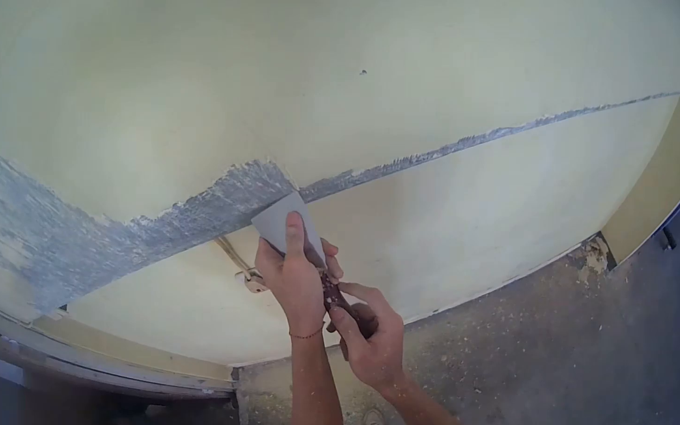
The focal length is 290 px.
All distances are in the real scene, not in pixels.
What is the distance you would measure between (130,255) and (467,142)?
1.515 ft

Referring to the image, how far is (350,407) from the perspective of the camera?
4.003ft

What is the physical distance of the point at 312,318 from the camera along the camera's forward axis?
0.901ft

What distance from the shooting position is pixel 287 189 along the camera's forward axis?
304mm

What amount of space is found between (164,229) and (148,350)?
0.910 metres

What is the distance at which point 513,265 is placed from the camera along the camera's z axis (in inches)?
42.84

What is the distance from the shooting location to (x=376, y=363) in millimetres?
270

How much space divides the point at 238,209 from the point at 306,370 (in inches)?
7.64

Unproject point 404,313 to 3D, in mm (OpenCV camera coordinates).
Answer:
(281, 426, 1156)

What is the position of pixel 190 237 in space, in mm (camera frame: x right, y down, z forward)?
(-187, 30, 326)

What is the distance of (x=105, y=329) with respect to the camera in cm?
64.1

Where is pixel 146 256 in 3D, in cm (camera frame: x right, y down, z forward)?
(-26.8, 5.7, 32.9)

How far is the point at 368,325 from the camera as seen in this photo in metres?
0.315

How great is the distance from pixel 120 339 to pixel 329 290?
0.929 m

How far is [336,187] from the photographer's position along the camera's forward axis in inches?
12.60

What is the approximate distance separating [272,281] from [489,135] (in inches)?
11.86

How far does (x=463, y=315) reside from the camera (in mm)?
1324
